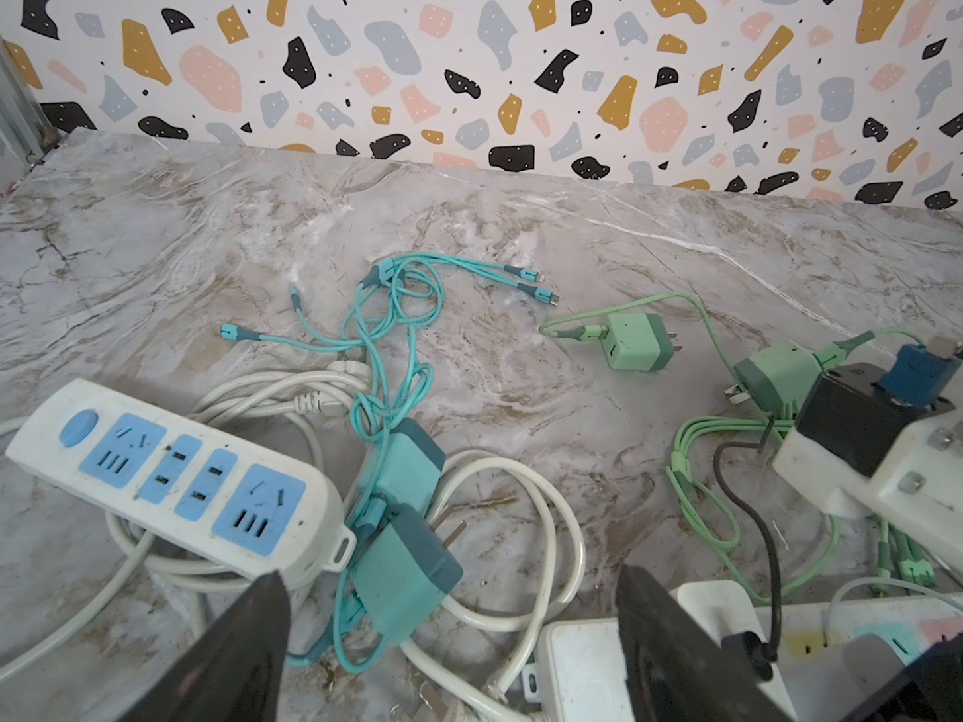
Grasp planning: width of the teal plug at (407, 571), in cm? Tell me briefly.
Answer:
The physical width of the teal plug at (407, 571) comes out to 4.4 cm.
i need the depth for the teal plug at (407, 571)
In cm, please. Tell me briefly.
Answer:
From where the picture was taken, the teal plug at (407, 571) is about 21.7 cm away.
